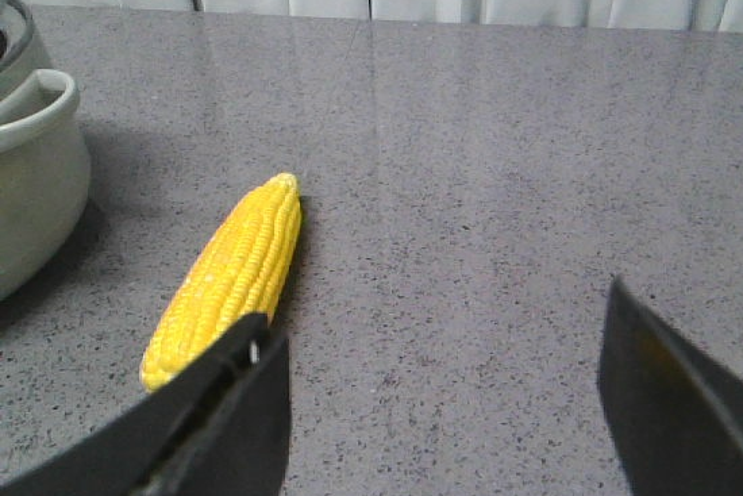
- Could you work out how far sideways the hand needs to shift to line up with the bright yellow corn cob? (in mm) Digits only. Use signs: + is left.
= +105
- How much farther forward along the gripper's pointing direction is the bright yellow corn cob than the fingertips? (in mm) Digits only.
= 209
